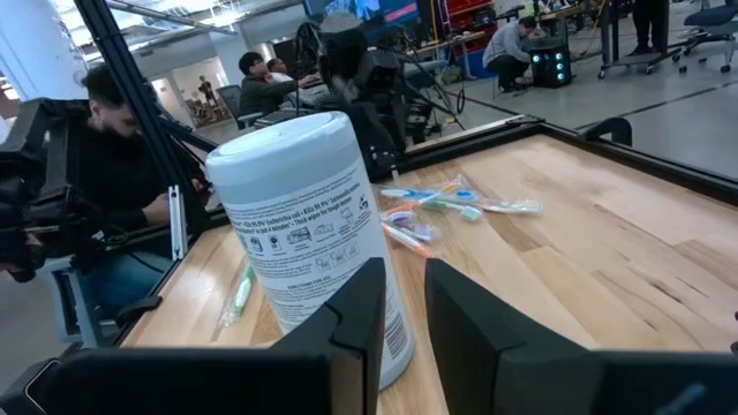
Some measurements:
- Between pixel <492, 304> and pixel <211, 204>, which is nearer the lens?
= pixel <492, 304>
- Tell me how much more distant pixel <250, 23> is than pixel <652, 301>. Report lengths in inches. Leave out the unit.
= 168.8
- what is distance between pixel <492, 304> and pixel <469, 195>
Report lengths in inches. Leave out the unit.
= 21.1
